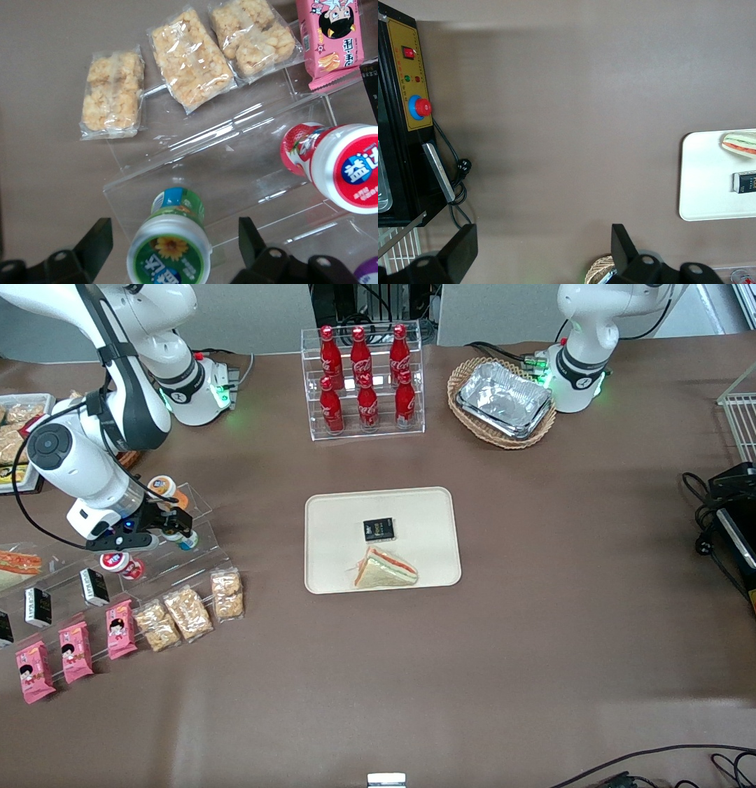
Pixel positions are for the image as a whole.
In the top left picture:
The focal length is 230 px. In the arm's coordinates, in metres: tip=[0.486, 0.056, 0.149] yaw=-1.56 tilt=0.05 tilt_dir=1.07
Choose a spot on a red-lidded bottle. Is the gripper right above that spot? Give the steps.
Red-lidded bottle: pixel (342, 166)
Where the gripper would land: (177, 220)
Offset right in the image: about 0.102 m
Offset up in the image: about 0.038 m
Image right, in the arm's axes = (cos(yaw), sin(yaw)) = (cos(-1.56), sin(-1.56)) = (0.011, -1.000)
Image up, in the arm's axes = (-sin(yaw), cos(yaw)) = (1.000, 0.011)
Move = offset right * image right + offset up * image up = 0.102 * (0.011, -1.000) + 0.038 * (1.000, 0.011) = (0.039, -0.102) m
New position = tip + move = (0.486, 0.056) + (0.039, -0.102) = (0.525, -0.046) m
Length of the move = sqrt(0.039^2 + (-0.102)^2) = 0.109 m
Lined up (within 0.02 m)? 0.109 >= 0.02, so no
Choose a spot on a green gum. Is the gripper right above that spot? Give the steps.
Green gum: pixel (171, 242)
Where the gripper would land: (177, 220)
Offset right in the image: about -0.003 m
Offset up in the image: about -0.009 m
Image right, in the arm's axes = (cos(yaw), sin(yaw)) = (cos(-1.56), sin(-1.56)) = (0.011, -1.000)
Image up, in the arm's axes = (-sin(yaw), cos(yaw)) = (1.000, 0.011)
Move = offset right * image right + offset up * image up = -0.003 * (0.011, -1.000) + (-0.009) * (1.000, 0.011) = (-0.009, 0.003) m
New position = tip + move = (0.486, 0.056) + (-0.009, 0.003) = (0.477, 0.059) m
Length of the move = sqrt((-0.009)^2 + 0.003^2) = 0.009 m
Lined up (within 0.02 m)? 0.009 < 0.02, so yes
